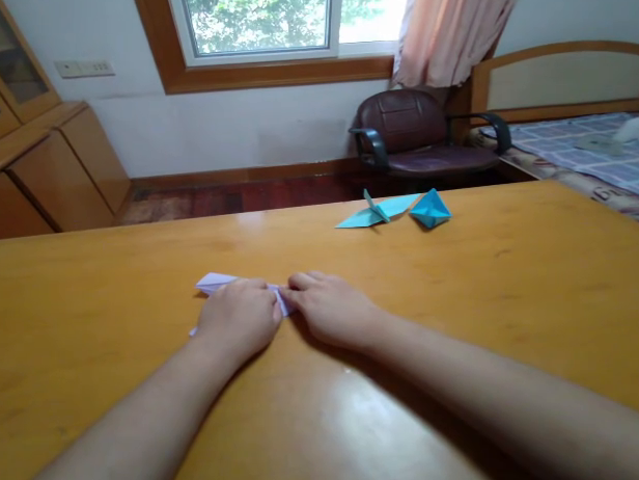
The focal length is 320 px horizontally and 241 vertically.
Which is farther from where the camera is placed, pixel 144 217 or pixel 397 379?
pixel 144 217

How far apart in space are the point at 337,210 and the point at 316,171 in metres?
1.387

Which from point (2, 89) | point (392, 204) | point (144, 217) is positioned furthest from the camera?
point (144, 217)

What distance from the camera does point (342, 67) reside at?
4.743 feet

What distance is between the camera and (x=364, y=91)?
5.293 feet

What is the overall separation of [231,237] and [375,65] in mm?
1504

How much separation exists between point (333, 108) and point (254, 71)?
19.73 inches

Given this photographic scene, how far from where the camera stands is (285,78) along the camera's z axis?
1.458 meters

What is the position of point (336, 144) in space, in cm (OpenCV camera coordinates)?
(10.4, -76.6, 189.5)

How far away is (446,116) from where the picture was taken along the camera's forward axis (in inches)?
66.42

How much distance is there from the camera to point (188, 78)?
4.401 feet

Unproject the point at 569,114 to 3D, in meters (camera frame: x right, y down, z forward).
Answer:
(1.432, -0.970, 1.936)

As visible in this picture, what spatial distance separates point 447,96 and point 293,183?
1033mm

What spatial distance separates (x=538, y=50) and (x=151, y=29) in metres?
1.780

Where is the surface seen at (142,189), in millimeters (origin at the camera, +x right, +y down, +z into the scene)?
(-1083, -401, 1827)

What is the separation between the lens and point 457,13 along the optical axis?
4.202 ft

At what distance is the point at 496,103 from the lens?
1.732m

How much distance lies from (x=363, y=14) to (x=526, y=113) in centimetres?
817.3

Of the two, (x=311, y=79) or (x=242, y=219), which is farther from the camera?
(x=311, y=79)

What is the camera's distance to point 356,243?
572mm

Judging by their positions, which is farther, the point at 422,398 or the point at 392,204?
the point at 392,204

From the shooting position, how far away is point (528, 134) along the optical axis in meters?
1.679

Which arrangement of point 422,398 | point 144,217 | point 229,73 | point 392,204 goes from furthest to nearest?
point 144,217 → point 229,73 → point 392,204 → point 422,398
